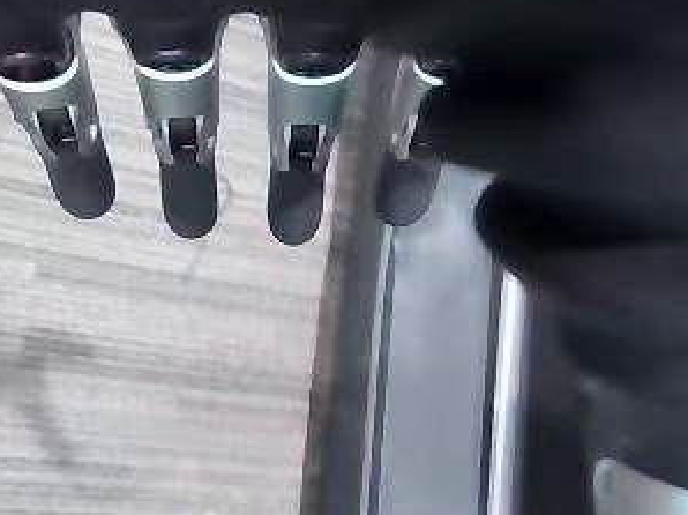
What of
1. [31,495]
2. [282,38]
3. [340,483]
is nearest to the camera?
[282,38]

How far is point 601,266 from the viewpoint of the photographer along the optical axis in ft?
0.24

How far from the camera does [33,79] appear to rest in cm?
11.7

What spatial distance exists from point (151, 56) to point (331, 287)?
0.56 meters

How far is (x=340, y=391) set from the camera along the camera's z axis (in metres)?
0.64

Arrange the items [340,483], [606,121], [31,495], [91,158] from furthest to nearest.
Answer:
[340,483] > [31,495] > [91,158] > [606,121]

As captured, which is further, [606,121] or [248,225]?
[248,225]

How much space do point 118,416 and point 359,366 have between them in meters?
0.21

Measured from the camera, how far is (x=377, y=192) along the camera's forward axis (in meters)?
0.17

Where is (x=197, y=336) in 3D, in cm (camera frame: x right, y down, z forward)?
(-13.0, 6.8, 61.0)

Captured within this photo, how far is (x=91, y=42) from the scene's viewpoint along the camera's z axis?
24.15 inches

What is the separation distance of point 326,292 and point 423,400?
0.17 metres

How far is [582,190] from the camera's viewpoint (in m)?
0.07

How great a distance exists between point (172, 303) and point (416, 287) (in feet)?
0.70

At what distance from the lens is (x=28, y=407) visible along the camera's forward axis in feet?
1.76

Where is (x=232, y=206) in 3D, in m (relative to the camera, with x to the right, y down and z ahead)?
(-0.102, -0.045, 0.647)

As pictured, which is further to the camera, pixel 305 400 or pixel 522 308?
pixel 305 400

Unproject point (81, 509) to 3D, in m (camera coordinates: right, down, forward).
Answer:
(-0.218, 0.207, 0.538)

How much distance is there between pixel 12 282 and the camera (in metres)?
0.55

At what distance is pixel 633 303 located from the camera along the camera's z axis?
0.07 meters

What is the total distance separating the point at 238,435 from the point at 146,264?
172mm

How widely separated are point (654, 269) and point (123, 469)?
22.17 inches

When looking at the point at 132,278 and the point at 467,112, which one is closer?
the point at 467,112
